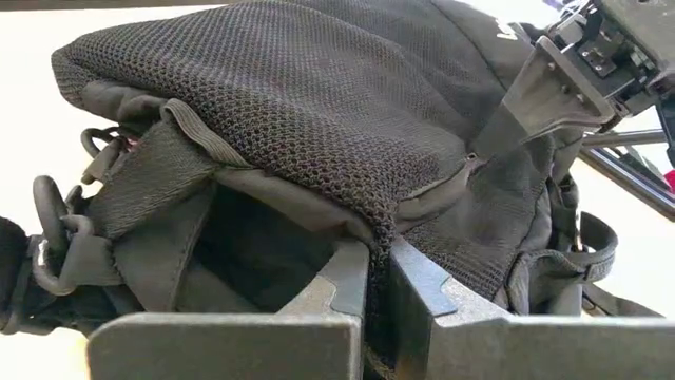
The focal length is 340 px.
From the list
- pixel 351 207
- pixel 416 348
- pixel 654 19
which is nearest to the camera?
pixel 416 348

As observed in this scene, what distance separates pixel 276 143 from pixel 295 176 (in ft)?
0.041

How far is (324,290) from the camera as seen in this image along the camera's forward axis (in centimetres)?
6.8

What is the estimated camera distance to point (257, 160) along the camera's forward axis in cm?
10.0

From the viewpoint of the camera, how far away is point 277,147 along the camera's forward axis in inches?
3.98

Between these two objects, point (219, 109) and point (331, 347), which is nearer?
point (331, 347)

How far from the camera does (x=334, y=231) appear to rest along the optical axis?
9.8 centimetres

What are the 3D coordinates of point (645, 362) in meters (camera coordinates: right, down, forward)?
(0.032, 0.018, 0.036)

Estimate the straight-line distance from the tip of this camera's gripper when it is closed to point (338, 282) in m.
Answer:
0.039

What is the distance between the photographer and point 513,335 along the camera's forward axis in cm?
3.6

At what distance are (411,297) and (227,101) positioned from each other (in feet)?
0.263

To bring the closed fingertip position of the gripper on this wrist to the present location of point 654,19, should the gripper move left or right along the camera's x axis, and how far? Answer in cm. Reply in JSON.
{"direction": "right", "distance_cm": 13.0}

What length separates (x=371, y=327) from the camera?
90 mm

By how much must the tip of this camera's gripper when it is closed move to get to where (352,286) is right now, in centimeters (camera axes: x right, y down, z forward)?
(-0.8, 0.0, -3.9)

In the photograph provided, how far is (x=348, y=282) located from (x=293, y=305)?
14mm

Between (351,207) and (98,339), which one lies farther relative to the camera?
(351,207)

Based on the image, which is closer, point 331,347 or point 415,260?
point 331,347

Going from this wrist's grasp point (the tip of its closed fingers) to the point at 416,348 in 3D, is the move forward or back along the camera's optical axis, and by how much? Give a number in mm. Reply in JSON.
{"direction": "back", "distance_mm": 45}

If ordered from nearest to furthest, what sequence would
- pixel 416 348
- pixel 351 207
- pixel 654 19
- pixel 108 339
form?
1. pixel 108 339
2. pixel 416 348
3. pixel 351 207
4. pixel 654 19

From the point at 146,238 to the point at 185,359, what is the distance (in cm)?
7.8

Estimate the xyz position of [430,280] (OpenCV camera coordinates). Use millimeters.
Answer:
(19, 19, 73)

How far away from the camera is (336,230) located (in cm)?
9.8

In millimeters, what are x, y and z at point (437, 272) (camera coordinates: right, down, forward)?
(22, 18, 78)

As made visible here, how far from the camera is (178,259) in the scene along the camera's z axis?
100 mm

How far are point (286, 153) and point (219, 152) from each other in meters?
0.019

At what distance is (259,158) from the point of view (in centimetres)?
10.0
